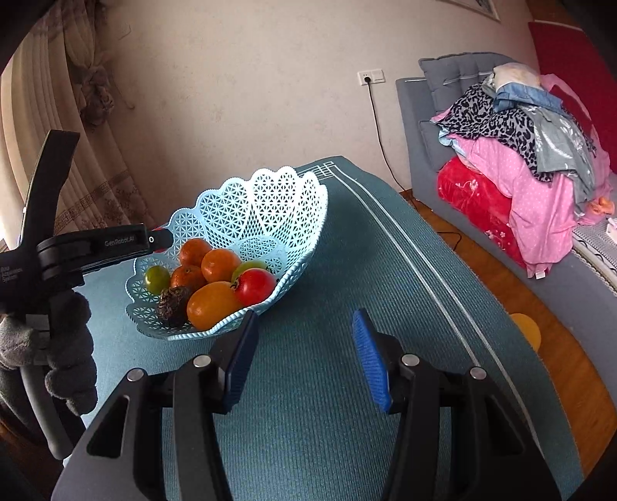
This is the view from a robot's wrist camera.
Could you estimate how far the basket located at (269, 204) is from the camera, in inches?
Around 10.7 inches
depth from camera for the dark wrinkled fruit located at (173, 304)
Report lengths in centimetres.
Around 16.6 centimetres
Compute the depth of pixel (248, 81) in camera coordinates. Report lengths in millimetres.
Around 1019 millimetres
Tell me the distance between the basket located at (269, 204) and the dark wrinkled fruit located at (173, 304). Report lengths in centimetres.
Around 15.8 centimetres
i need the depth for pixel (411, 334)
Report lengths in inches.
Around 5.6 inches
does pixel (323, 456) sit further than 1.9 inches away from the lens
Yes
